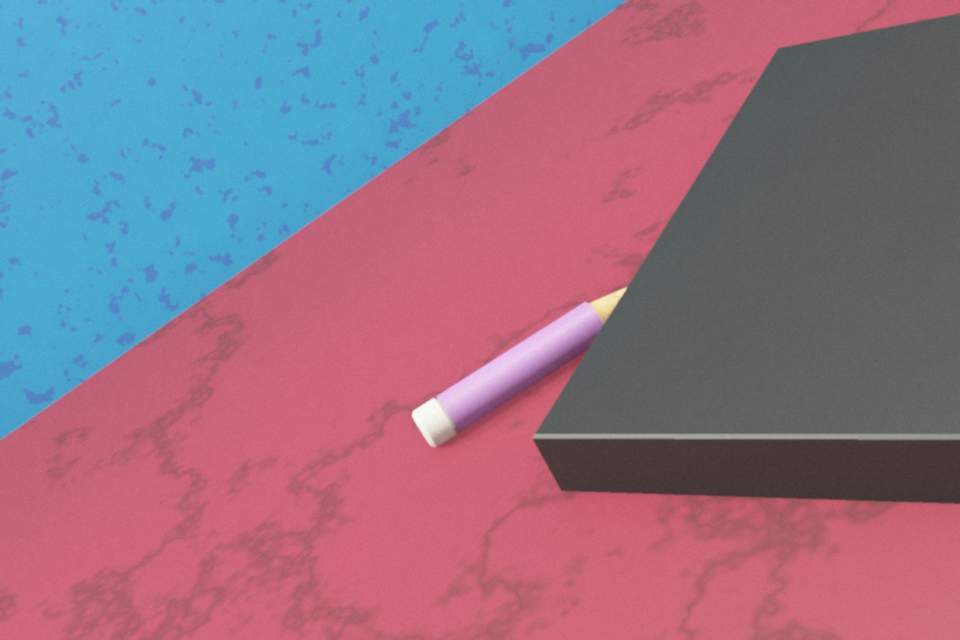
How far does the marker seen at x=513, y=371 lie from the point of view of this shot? 39.1 cm
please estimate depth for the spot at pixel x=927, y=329 30.7 cm
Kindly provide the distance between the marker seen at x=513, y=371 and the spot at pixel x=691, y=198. 7.5 cm
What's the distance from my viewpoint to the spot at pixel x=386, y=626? 34.0 cm
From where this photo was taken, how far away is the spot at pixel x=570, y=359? 39.7 cm
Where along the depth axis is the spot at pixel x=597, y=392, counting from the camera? 34.5 cm
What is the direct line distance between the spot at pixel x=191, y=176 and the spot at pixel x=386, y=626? 40.4 cm
